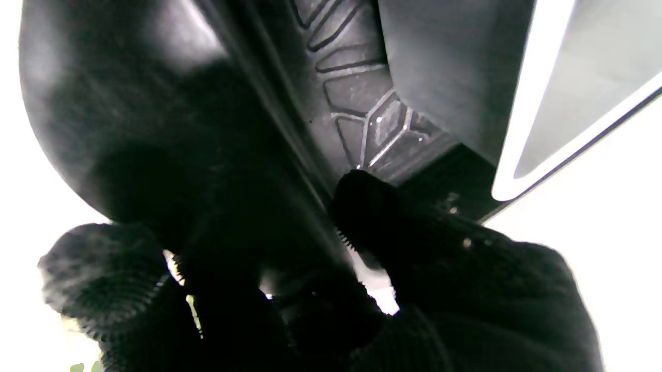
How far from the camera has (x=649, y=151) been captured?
0.462m

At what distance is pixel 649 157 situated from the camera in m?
0.460

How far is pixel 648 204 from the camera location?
44.0 centimetres
